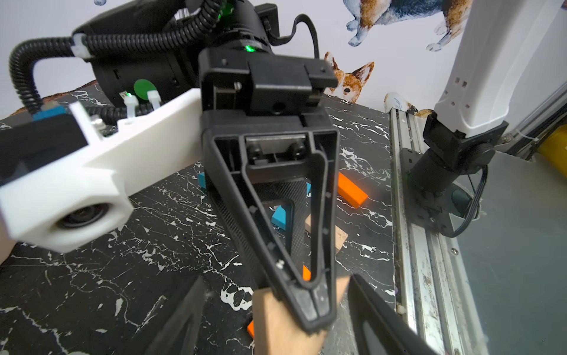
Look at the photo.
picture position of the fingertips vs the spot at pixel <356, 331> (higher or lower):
higher
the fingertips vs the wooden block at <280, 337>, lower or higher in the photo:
higher
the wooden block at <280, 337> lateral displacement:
right: 1 mm
